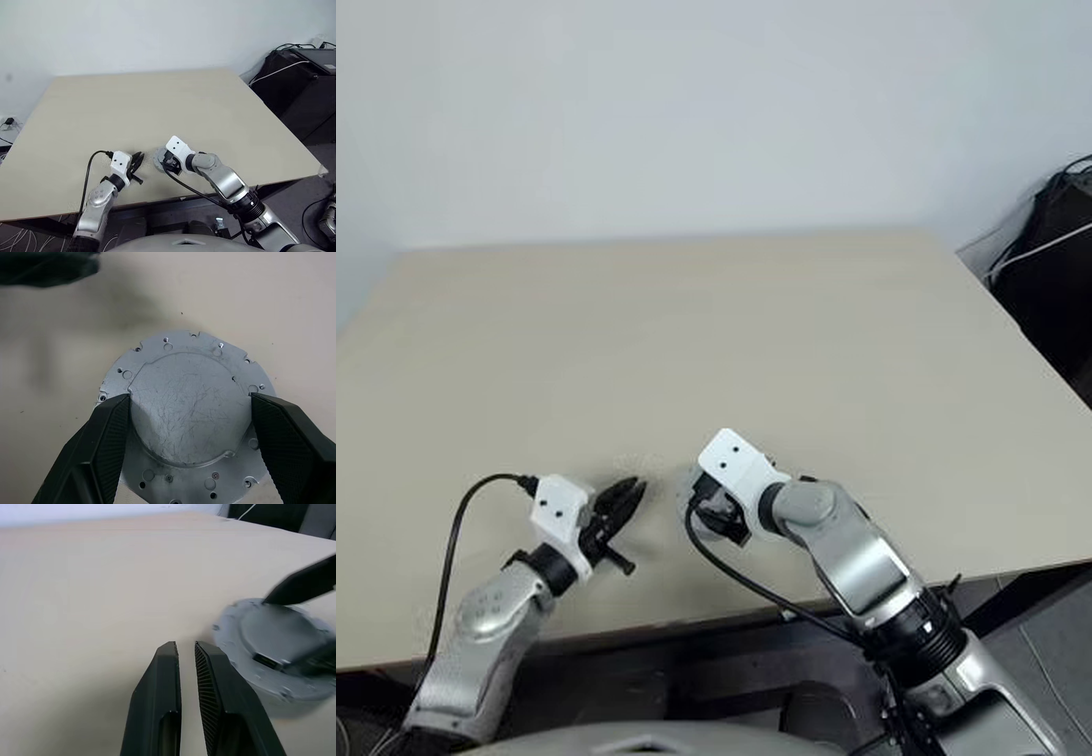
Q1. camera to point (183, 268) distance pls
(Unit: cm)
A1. Point (183, 268) sits 17.3 centimeters from the camera.

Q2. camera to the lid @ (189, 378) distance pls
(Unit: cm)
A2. The lid @ (189, 378) sits 9.8 centimeters from the camera.

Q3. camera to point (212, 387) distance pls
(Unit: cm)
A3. Point (212, 387) sits 9.7 centimeters from the camera.

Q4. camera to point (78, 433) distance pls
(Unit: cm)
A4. Point (78, 433) sits 6.5 centimeters from the camera.

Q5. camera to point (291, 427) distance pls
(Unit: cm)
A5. Point (291, 427) sits 6.6 centimeters from the camera.

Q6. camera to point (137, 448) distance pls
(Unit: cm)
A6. Point (137, 448) sits 9.0 centimeters from the camera.

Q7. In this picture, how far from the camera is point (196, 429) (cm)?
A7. The depth at point (196, 429) is 9.0 centimeters.

